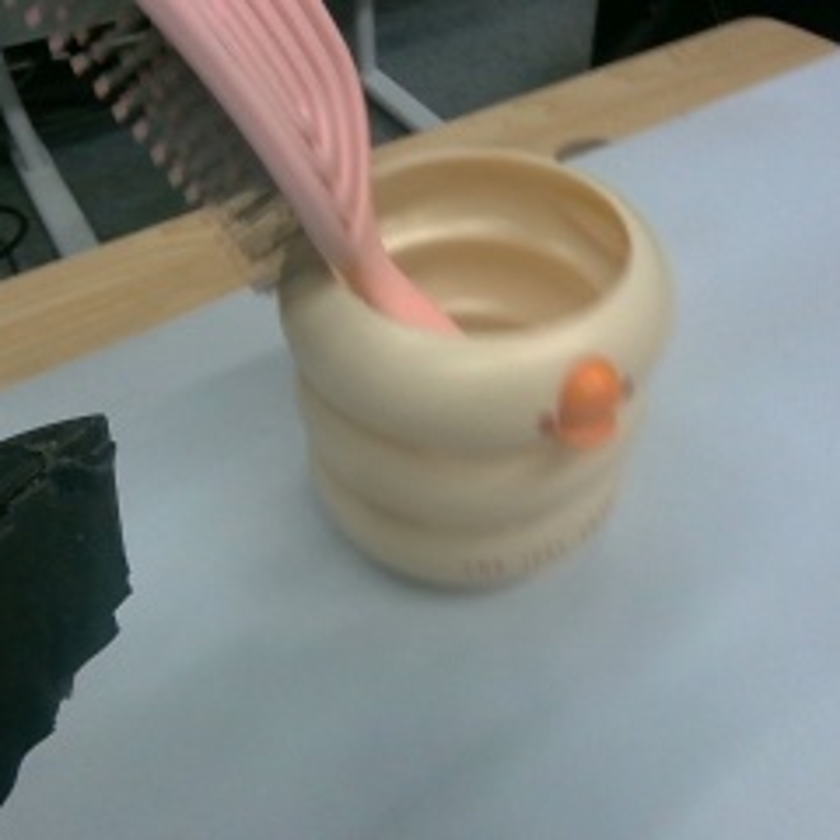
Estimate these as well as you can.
After turning the picture upside down, would the cup at (470, 428) end up nearer the top edge than the pink hairbrush at (267, 82)?
=> Yes.
Project the centers of the cup at (470, 428) and the pink hairbrush at (267, 82) onto the image's horizontal axis. Which end of the resulting interval, left or right, comes from the pink hairbrush at (267, 82)?
=> Left.
Counting objects from the left edge of the photo, would the pink hairbrush at (267, 82) be counted before the cup at (470, 428)?
=> Yes.
Suppose the image is mirrored top-to-bottom; is the cup at (470, 428) then positioned lower in it than the pink hairbrush at (267, 82)?
=> No.
